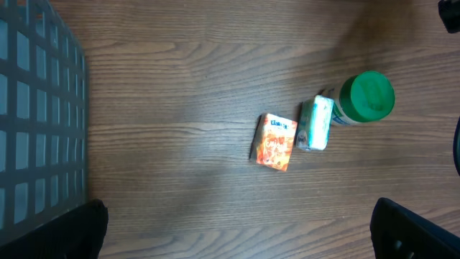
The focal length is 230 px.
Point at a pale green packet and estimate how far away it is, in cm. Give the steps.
Position in the image: (313, 126)
Opposite edges: (310, 150), (318, 96)
Span in the image = √((318 − 310)² + (150 − 96)²) = 55 px
Actual span ≈ 7.6 cm
Depth = focal length × actual span ÷ span in the image = 230 × 7.6 ÷ 55 = 31.8 cm
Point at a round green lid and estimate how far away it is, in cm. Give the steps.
Position in the image: (368, 92)
Opposite edges: (342, 107), (392, 87)
Span in the image = √((392 − 342)² + (107 − 87)²) = 54 px
Actual span ≈ 7.1 cm
Depth = focal length × actual span ÷ span in the image = 230 × 7.1 ÷ 54 = 30.2 cm
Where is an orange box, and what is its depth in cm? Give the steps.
Position in the image: (275, 134)
Opposite edges: (267, 165), (281, 117)
Span in the image = √((281 − 267)² + (165 − 117)²) = 50 px
Actual span ≈ 7.2 cm
Depth = focal length × actual span ÷ span in the image = 230 × 7.2 ÷ 50 = 33.1 cm
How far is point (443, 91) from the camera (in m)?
0.419
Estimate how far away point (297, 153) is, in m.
0.369
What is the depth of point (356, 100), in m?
0.297
